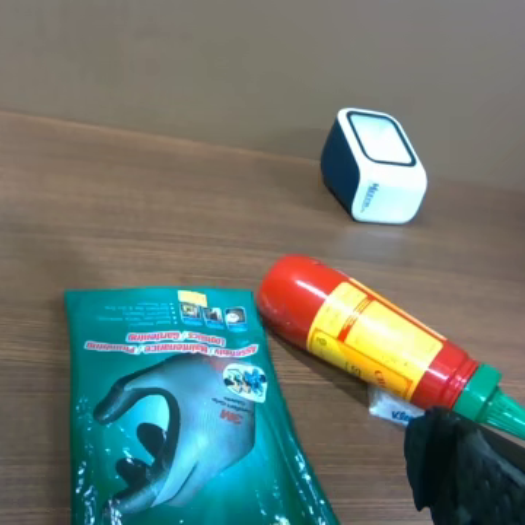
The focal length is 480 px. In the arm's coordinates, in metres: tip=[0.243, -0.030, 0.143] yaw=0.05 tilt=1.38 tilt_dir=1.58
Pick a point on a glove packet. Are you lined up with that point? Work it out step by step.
Glove packet: at (187, 452)
Spot straight below the gripper: below the picture
Gap right in the picture ≈ 0.025 m
Gap up in the picture ≈ 0.082 m
Picture right, in the arm's axes = (cos(yaw), sin(yaw)) = (cos(0.05), sin(0.05)) = (0.999, 0.050)
Picture up, in the arm's axes = (-sin(yaw), cos(yaw)) = (-0.050, 0.999)
Move = gap right · picture right + gap up · picture up = 0.025 · (0.999, 0.050) + 0.082 · (-0.050, 0.999) = (0.021, 0.083) m
Target = tip + move = (0.243, -0.030) + (0.021, 0.083) = (0.264, 0.053) m
Distance to move = √(0.021² + 0.083²) = 0.086 m
Lined up (within 0.02 m)? 0.086 ≥ 0.02, so no
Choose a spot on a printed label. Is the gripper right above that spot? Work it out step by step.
Printed label: at (369, 337)
Spot straight below the gripper: below the picture
Gap right in the picture ≈ 0.134 m
Gap up in the picture ≈ 0.154 m
Picture right, in the arm's axes = (cos(yaw), sin(yaw)) = (cos(0.05), sin(0.05)) = (0.999, 0.050)
Picture up, in the arm's axes = (-sin(yaw), cos(yaw)) = (-0.050, 0.999)
Move = gap right · picture right + gap up · picture up = 0.134 · (0.999, 0.050) + 0.154 · (-0.050, 0.999) = (0.126, 0.161) m
Target = tip + move = (0.243, -0.030) + (0.126, 0.161) = (0.369, 0.131) m
Distance to move = √(0.126² + 0.161²) = 0.204 m
Lined up (within 0.02 m)? 0.204 ≥ 0.02, so no
